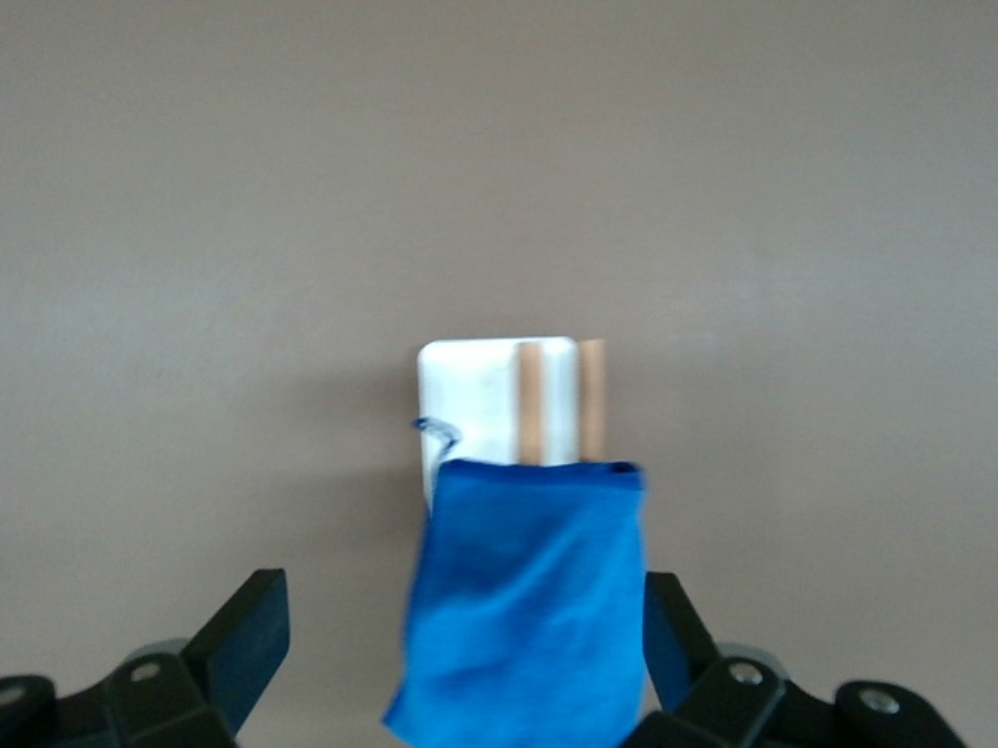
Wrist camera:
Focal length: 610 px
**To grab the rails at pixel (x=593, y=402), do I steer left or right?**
Right

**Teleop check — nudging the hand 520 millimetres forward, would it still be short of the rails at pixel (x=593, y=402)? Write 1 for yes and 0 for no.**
0

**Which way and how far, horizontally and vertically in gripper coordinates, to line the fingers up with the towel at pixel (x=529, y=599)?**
Right by 21 millimetres / down by 43 millimetres

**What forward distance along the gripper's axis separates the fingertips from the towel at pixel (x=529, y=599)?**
98 millimetres

